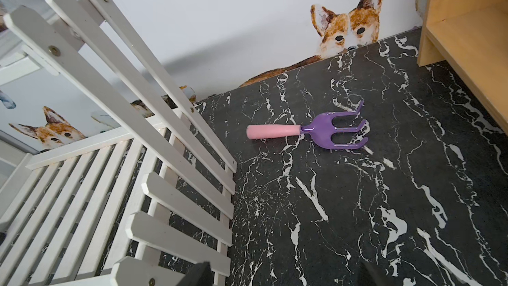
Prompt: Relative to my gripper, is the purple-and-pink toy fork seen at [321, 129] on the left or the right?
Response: Right.

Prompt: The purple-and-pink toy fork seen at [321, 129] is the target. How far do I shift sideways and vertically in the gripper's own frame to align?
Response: 57 millimetres to the right / 66 millimetres down.

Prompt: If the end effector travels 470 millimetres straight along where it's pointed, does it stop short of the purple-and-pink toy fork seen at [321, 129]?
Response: No.

